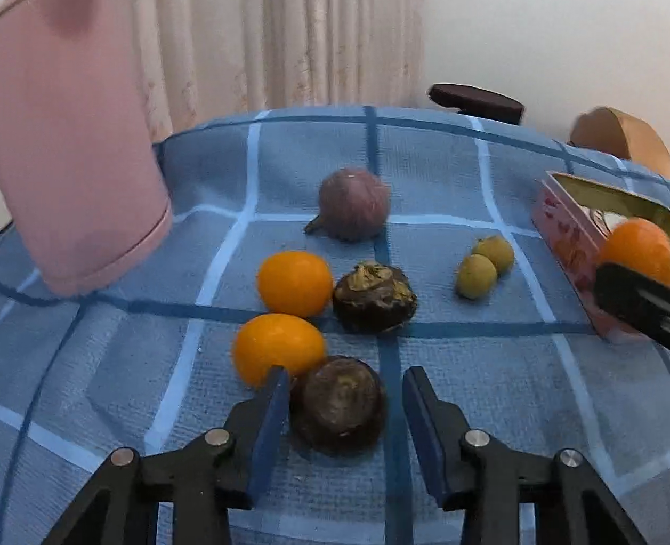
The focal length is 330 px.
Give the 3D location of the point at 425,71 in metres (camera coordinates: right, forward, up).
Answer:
(0.681, 2.117, 1.562)

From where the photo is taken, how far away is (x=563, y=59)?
1506 mm

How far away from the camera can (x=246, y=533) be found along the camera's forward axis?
91 mm

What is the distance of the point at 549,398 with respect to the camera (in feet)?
0.428

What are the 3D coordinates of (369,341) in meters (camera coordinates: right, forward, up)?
(0.017, 0.164, -0.035)

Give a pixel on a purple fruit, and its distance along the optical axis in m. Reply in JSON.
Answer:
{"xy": [353, 211], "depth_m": 0.201}

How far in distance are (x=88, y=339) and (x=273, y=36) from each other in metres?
1.257

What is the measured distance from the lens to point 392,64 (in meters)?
1.767

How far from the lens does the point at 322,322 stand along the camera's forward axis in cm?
17.2

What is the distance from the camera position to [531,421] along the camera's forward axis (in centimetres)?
12.3

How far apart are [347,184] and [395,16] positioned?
6.774 ft

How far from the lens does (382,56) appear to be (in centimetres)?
166.8

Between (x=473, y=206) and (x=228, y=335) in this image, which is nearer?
(x=228, y=335)

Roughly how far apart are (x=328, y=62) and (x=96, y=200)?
139.8 centimetres

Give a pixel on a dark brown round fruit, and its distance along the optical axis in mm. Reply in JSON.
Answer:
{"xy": [337, 405], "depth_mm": 115}

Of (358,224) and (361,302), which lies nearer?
(361,302)

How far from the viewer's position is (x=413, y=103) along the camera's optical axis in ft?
7.245

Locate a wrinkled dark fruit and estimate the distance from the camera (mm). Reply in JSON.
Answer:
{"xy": [374, 296], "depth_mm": 156}

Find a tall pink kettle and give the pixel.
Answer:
(69,137)

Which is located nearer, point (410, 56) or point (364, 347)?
point (364, 347)

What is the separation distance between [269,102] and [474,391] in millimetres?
1293
